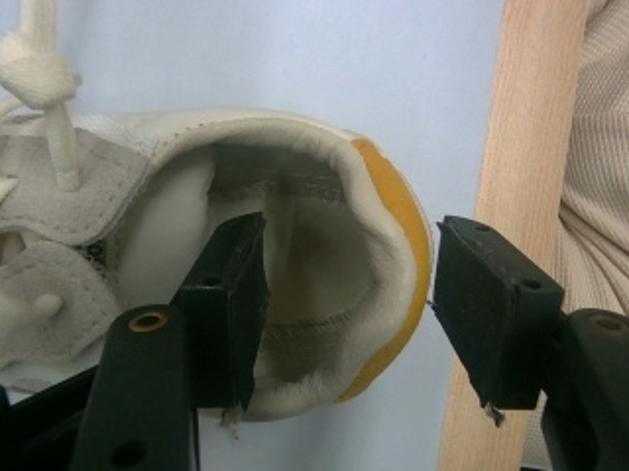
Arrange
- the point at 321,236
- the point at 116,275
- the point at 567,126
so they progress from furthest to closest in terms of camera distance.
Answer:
1. the point at 567,126
2. the point at 321,236
3. the point at 116,275

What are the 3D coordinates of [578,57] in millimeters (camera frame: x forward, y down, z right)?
(168, -70, 104)

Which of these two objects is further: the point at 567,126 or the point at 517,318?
the point at 567,126

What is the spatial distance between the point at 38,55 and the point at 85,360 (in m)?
0.054

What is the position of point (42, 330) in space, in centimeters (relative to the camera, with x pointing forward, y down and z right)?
(8.2, 1.8, -5.3)

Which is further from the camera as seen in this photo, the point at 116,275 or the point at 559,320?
the point at 116,275

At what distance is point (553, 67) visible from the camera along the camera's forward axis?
167mm

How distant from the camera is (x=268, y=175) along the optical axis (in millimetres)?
107

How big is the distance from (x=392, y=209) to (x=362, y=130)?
0.066 m

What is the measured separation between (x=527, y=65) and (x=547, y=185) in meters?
0.047

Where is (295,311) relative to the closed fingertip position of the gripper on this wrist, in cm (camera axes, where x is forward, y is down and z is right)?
(1.0, 1.4, -1.4)

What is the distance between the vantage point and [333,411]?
14.0cm

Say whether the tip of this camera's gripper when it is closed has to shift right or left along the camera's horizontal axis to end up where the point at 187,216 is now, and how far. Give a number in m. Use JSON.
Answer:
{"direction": "left", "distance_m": 0.036}

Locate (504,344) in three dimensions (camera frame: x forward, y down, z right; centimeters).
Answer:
(7.3, 1.9, 3.2)

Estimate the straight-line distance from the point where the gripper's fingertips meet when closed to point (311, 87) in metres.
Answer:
0.063

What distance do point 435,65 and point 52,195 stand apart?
0.120 metres

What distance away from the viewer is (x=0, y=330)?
0.237 ft

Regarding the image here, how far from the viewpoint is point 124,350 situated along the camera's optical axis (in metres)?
0.061

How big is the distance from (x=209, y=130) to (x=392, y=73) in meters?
0.078

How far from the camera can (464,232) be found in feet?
0.300

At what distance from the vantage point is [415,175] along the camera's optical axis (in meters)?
0.141

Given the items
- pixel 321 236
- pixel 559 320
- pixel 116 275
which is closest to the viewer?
pixel 559 320

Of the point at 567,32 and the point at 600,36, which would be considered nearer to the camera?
the point at 567,32

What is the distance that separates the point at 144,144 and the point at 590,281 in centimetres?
21.6

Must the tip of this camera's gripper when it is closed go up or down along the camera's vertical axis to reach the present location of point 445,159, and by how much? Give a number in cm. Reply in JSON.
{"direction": "up", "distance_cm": 3.3}

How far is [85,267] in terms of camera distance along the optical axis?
3.14 inches

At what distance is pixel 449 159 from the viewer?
0.142 meters
